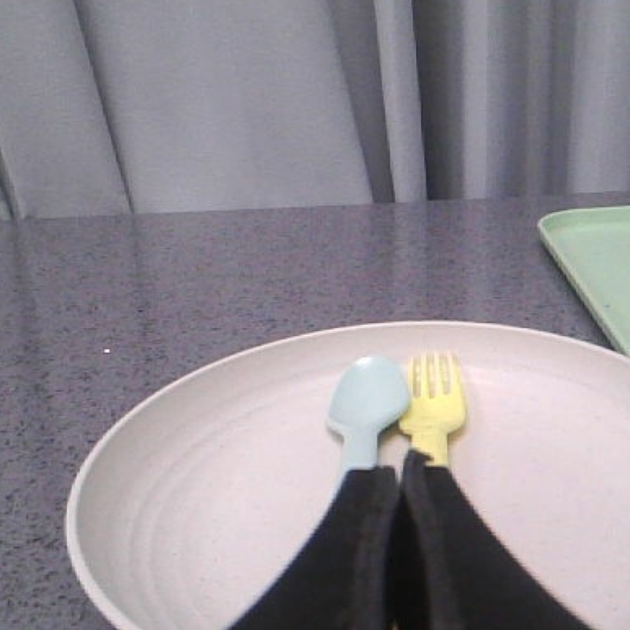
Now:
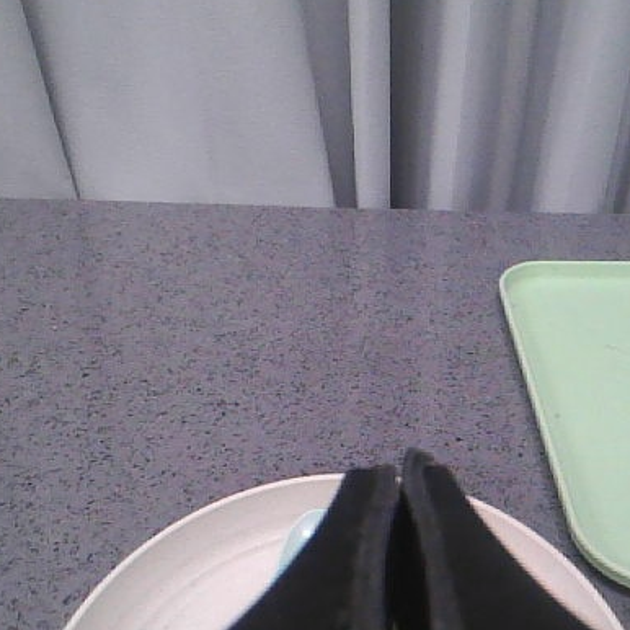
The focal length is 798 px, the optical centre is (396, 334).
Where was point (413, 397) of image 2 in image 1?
[460, 307]
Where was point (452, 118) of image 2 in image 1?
[480, 109]
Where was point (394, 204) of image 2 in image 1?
[431, 197]
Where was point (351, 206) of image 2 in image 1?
[390, 201]
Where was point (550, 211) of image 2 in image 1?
[585, 191]
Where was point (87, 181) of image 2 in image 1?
[140, 197]
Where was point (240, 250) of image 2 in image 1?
[285, 234]
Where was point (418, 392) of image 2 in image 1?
[465, 304]
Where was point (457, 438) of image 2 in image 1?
hidden
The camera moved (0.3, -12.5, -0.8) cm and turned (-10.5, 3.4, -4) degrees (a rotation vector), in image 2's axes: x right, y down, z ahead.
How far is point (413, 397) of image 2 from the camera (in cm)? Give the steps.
In image 1: (460, 307)
Lens distortion: small
Corrected for the turn = (460, 307) rotated by (10.5, -3.4, 4) degrees = (420, 161)
Disparity in y = 161 - 397 = -236 px
Pixels from centre = 161 - 334 = -173 px
Depth = (focal length · move down - pixels from centre · move ahead) / disparity = (798 · (-12.5) - (-173) · (-0.8)) / (-236) = (-9975 - 138.4) / (-236) = -10113.4 / (-236) = 42.9 cm
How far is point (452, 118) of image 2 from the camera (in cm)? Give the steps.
In image 1: (480, 109)
Lens distortion: small
Corrected for the turn = (480, 109) rotated by (10.5, -3.4, 4) degrees = (458, -52)
Disparity in y = -52 - 118 = -170 px
Pixels from centre = -52 - 334 = -386 px
Depth = (focal length · move down - pixels from centre · move ahead) / disparity = (798 · (-12.5) - (-386) · (-0.8)) / (-170) = (-9975 - 308.8) / (-170) = -10283.8 / (-170) = 60.5 cm
